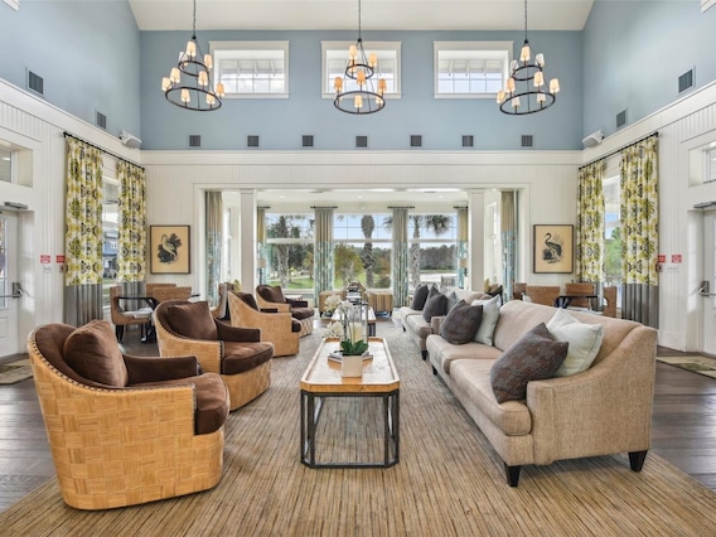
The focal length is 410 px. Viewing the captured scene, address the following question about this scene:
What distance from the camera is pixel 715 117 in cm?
539

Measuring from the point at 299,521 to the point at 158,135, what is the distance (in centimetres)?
874

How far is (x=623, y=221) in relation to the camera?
6950 millimetres

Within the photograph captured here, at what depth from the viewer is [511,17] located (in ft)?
27.4

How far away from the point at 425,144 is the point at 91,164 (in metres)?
6.19

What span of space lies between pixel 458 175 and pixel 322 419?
6.58 metres

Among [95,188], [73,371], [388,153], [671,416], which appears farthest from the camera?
[388,153]

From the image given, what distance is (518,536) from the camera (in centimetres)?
192

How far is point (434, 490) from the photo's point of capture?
2.31 meters

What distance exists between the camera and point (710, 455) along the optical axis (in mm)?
2692

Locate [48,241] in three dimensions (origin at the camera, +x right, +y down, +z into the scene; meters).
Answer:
(-4.63, -0.41, 6.24)

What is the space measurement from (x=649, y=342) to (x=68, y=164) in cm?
774

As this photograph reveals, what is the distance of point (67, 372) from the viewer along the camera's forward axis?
213 centimetres

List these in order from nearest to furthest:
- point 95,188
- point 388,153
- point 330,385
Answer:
1. point 330,385
2. point 95,188
3. point 388,153

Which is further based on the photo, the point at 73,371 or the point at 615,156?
the point at 615,156

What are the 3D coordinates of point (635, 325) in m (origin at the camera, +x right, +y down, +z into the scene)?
(1.70, 0.35, 2.48)

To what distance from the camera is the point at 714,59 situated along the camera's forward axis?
544 cm

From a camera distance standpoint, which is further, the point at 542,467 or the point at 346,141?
the point at 346,141

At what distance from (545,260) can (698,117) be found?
367cm

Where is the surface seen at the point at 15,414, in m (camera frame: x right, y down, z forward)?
(-2.91, 1.24, 3.55)

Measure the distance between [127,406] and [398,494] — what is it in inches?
60.0

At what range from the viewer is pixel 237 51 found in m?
8.82

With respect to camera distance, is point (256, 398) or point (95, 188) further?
point (95, 188)
